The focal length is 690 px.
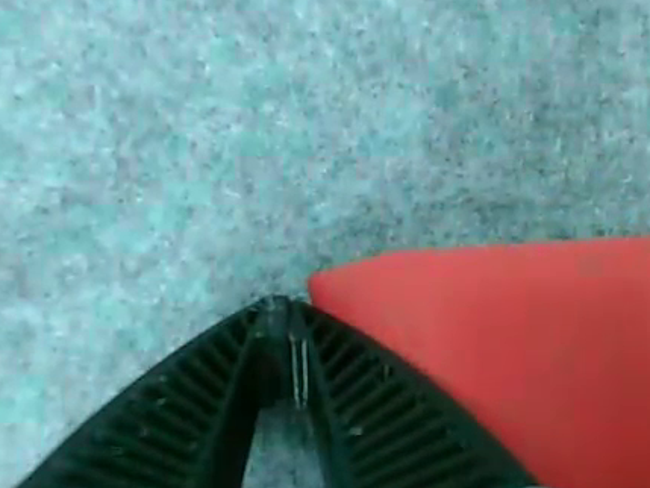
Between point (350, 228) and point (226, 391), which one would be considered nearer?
point (226, 391)

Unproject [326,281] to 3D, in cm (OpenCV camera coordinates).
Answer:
(0.0, 0.6, 12.0)

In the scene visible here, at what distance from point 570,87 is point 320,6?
0.159 feet

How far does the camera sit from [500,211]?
0.414 ft

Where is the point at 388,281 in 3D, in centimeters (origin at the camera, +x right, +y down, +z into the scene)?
(1.1, 0.6, 11.8)

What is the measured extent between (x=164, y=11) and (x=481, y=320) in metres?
0.08

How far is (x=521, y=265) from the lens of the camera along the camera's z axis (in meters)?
0.12

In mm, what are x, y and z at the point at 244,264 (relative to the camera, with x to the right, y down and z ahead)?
(-14, 4, 120)

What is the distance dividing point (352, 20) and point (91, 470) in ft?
0.27

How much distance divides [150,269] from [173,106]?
28 mm

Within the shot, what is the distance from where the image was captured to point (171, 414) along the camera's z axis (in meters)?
0.10

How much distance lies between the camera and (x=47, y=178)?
11.5cm

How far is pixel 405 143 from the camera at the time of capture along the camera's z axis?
12.3 centimetres

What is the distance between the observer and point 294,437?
0.401ft

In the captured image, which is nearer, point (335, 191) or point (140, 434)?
point (140, 434)

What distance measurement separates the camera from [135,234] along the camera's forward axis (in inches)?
4.63

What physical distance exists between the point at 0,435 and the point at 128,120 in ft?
0.18

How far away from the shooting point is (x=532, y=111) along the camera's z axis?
0.13 m

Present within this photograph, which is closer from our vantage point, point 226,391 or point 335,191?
point 226,391

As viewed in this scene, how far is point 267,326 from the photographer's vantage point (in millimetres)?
115
